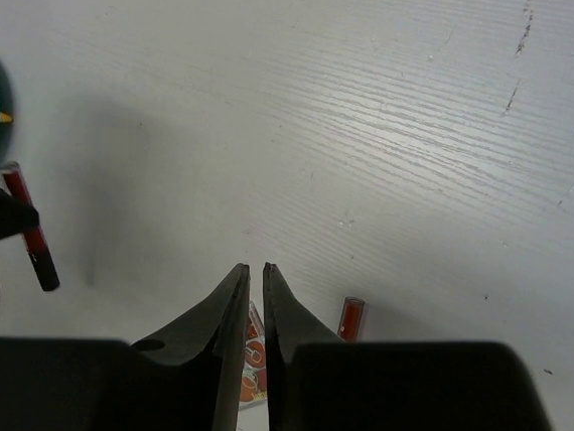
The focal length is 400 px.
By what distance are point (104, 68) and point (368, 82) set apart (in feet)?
0.73

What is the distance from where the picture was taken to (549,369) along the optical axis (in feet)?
0.73

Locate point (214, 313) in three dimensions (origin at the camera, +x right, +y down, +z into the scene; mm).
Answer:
(-17, 24, 94)

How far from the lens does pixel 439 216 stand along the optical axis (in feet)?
0.80

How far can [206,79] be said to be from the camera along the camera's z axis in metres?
0.30

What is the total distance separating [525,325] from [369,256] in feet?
0.32

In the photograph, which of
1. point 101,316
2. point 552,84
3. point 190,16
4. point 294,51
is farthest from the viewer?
point 101,316

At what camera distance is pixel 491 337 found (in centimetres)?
23.3

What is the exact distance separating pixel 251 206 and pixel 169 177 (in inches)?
2.94

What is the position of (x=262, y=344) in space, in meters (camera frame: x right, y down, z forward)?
(-0.005, 0.025, 0.075)

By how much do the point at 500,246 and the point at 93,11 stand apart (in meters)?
0.36

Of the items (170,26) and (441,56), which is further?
(170,26)

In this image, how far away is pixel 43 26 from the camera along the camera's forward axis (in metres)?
0.35

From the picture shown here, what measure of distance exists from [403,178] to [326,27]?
112mm

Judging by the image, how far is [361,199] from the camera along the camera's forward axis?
25.8 cm

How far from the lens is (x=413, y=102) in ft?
0.81

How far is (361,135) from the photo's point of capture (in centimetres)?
25.8

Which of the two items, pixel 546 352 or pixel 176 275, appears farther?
pixel 176 275

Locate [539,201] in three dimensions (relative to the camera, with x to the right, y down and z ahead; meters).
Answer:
(0.141, -0.007, 0.224)

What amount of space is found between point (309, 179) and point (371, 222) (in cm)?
5.0

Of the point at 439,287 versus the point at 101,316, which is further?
the point at 101,316

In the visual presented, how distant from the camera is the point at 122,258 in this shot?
32.7 cm

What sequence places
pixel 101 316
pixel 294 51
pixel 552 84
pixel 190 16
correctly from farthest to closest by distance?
pixel 101 316
pixel 190 16
pixel 294 51
pixel 552 84
